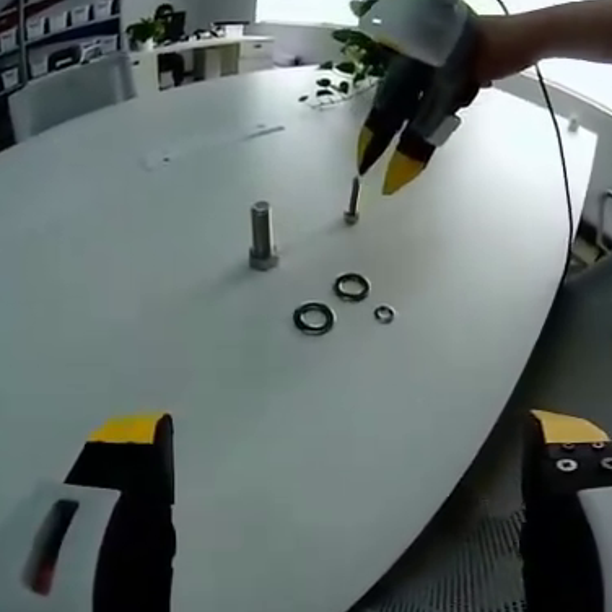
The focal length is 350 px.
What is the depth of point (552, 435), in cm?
8.2
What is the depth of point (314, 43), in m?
2.903
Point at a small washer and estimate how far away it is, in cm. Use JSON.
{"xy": [313, 306], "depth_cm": 30.4}
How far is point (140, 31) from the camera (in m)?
2.028
